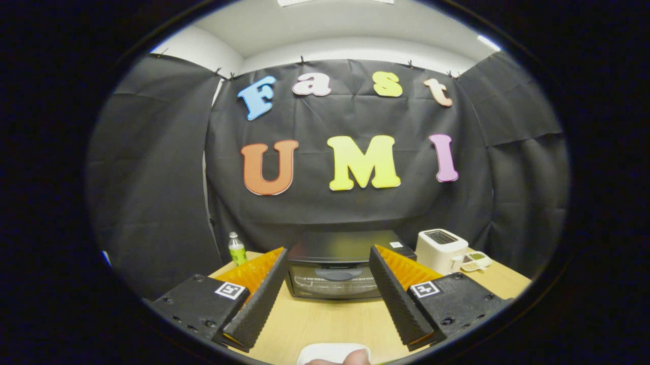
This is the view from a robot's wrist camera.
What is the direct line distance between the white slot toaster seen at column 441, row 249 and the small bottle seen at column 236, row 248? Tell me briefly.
It comes to 65.2 cm.

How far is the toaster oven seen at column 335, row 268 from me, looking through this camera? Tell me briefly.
Roughly 32.4 cm.

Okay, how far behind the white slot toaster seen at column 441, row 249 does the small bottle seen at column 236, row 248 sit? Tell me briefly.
The small bottle seen at column 236, row 248 is 10.3 cm farther back.

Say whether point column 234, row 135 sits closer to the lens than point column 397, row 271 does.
Nope

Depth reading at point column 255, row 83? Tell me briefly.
78.9 cm from the camera.

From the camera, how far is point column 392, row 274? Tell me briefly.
Close to 8.8 cm.

